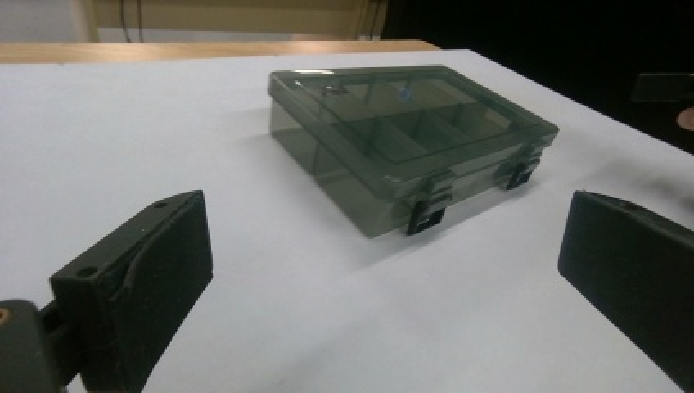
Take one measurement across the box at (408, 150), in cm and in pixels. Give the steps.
Real size ≈ 20.3 cm
Edge pixels: (292, 155), (549, 145)
Apparent size = √((549 − 292)² + (155 − 145)²) = 257 px
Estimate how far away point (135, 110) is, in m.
0.259
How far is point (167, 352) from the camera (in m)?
0.137
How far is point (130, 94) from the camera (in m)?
0.274
